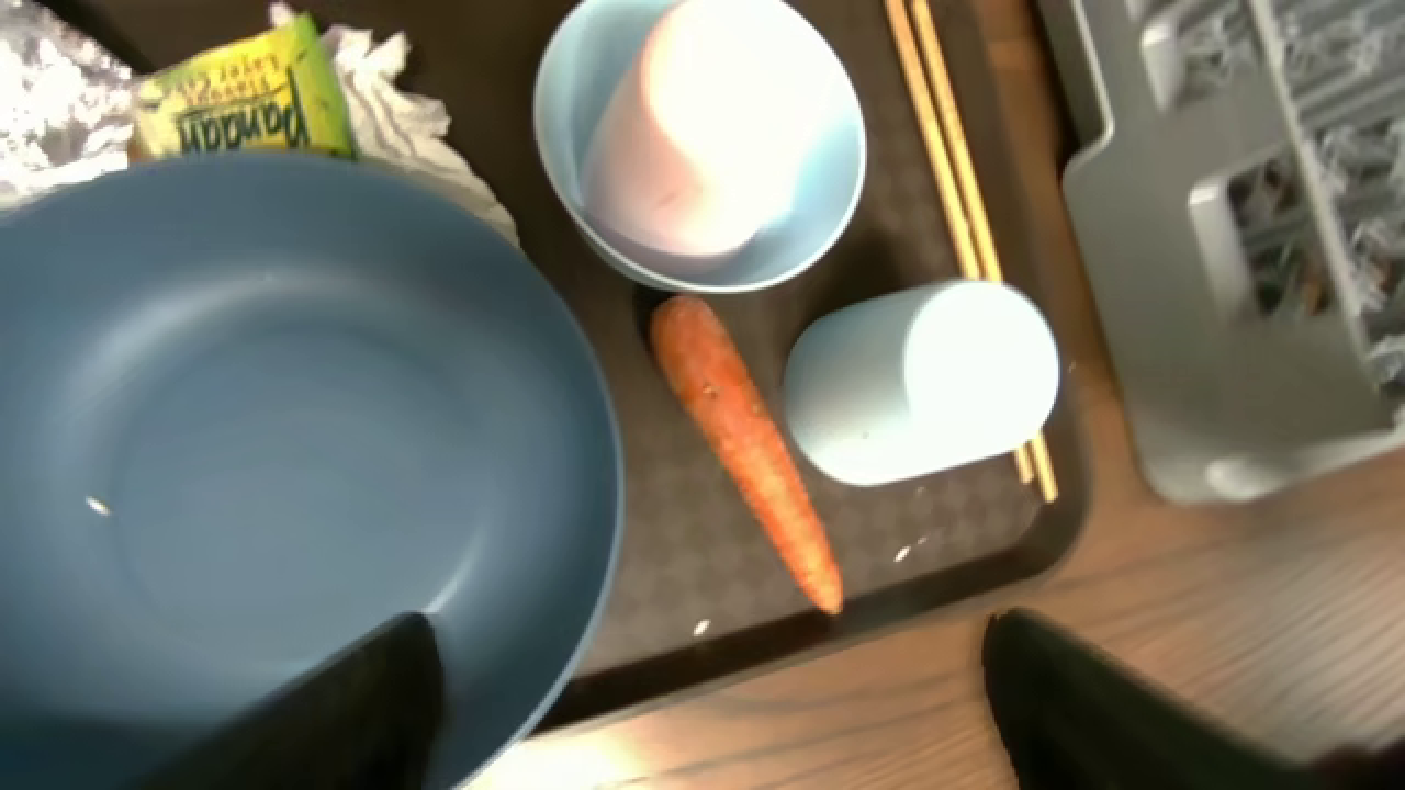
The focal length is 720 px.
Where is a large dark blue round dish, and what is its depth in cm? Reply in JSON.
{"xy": [310, 446], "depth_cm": 24.5}
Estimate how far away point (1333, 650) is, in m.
0.36
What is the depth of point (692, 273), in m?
0.26
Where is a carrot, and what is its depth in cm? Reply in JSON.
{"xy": [694, 350], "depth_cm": 25.9}
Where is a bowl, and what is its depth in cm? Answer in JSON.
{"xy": [602, 34], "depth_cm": 24.4}
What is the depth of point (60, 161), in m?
0.22
